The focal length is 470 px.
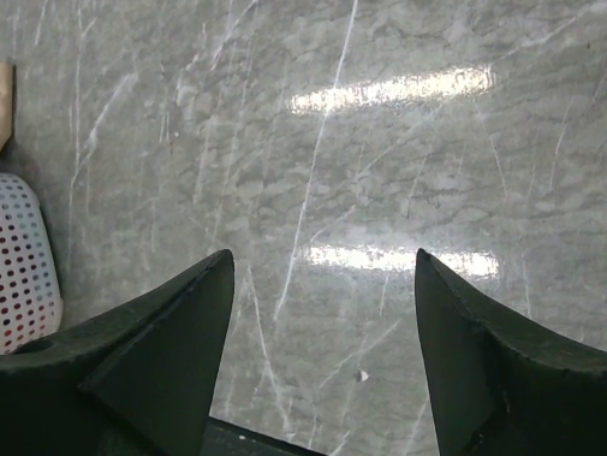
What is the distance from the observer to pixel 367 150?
0.302 metres

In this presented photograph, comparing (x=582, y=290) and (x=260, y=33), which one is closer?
(x=582, y=290)

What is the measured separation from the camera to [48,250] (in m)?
0.540

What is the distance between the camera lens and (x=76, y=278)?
0.539 metres

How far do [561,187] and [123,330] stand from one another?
0.230 meters

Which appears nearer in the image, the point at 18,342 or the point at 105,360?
the point at 105,360

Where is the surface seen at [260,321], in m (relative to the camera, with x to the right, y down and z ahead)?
(-0.034, 0.075, 0.386)

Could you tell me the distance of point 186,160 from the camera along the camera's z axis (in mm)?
402

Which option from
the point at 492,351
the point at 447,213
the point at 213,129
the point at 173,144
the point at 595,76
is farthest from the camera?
the point at 173,144

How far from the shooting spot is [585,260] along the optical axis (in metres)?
0.239

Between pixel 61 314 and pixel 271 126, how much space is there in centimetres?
37.6

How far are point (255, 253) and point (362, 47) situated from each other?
174 mm

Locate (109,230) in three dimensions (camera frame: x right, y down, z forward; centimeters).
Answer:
(-19.1, 0.2, 48.3)

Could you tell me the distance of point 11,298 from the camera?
19.49 inches

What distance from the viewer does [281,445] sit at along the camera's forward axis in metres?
0.397

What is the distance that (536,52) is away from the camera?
0.233 m

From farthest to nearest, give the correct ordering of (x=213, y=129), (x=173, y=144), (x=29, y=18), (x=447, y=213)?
(x=29, y=18)
(x=173, y=144)
(x=213, y=129)
(x=447, y=213)

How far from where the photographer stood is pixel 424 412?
0.313 metres

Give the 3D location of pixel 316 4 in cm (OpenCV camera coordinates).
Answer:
(0.9, -14.7, 30.3)

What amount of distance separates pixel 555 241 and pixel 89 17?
1.445ft

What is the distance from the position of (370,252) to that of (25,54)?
1.470ft

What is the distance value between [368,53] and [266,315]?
0.212 m
